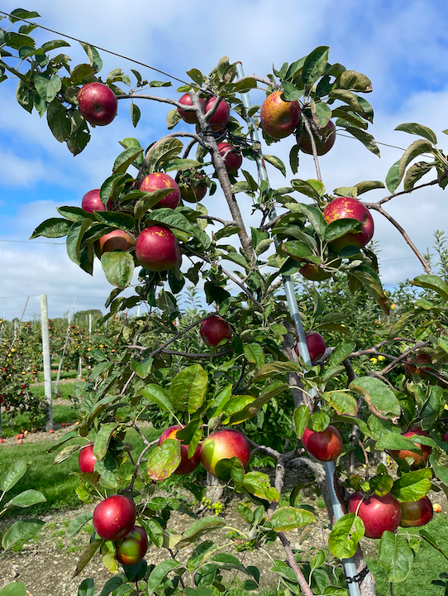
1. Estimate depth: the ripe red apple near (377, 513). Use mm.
769 millimetres.
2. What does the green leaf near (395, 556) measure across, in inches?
2.1 inches.
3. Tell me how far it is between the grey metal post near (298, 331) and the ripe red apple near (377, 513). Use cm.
32.7 centimetres.
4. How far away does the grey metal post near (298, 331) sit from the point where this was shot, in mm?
909 millimetres.
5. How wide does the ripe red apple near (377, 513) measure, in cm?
7.7 centimetres.
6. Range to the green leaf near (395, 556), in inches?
27.9 inches.
